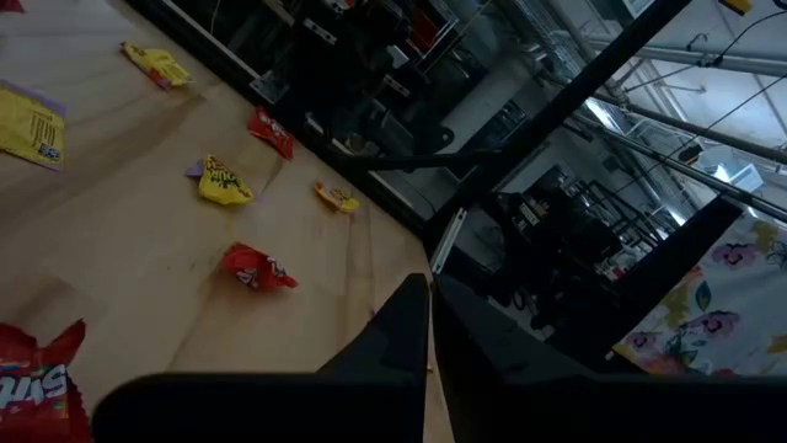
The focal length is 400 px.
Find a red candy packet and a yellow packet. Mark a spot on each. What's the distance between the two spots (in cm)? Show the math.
Red candy packet: pixel (255, 268), depth ≈ 34.5 cm
Yellow packet: pixel (31, 115), depth ≈ 29.9 cm
Gap in the image plane ≈ 19.7 cm
Depth gap = 34.5 - 29.9 = 4.6 cm
Straight-line distance = sqrt(gap in the image plane^2 + depth gap^2) = sqrt(19.7^2 + 4.6^2) = 20.2 cm
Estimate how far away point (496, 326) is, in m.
0.074
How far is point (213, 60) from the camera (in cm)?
65.6
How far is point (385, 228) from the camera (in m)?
0.734
